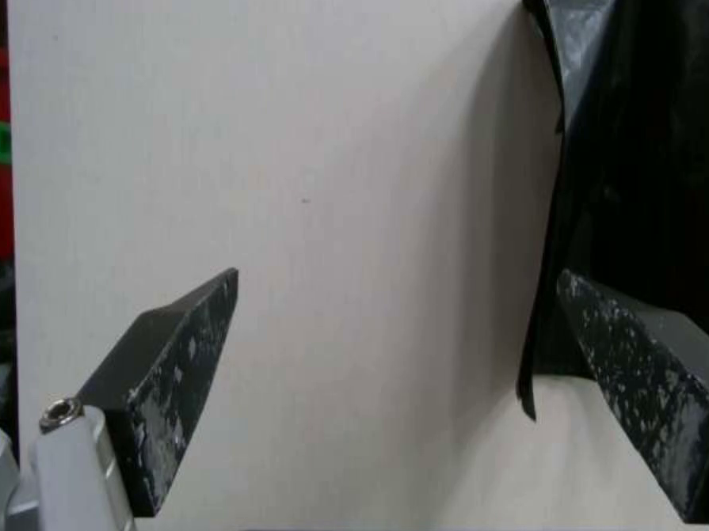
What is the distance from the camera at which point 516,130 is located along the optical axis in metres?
0.39

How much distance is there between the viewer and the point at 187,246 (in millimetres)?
381

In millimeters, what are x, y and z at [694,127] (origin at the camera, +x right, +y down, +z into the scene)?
(301, -92, 331)

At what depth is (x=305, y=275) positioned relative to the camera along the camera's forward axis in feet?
1.29

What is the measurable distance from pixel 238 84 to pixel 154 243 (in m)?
0.14

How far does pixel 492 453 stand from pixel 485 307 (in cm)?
12.9

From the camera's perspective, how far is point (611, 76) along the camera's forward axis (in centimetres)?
32.8

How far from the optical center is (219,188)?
0.38m

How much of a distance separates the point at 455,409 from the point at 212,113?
1.114 ft

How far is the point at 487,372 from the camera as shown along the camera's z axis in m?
0.42

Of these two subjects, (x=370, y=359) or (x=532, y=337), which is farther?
(x=370, y=359)

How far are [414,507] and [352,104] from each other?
1.105ft

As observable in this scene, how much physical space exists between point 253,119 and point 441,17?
19.6cm

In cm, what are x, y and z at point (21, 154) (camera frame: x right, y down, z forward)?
(-31.1, -7.8, 36.3)

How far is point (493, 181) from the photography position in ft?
1.29

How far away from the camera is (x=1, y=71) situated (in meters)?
0.48

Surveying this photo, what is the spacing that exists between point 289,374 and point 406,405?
12.9cm

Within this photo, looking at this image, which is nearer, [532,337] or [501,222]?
[532,337]

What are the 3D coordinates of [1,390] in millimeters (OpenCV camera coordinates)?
(-356, 95, 391)

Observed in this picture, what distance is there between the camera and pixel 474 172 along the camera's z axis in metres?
0.39
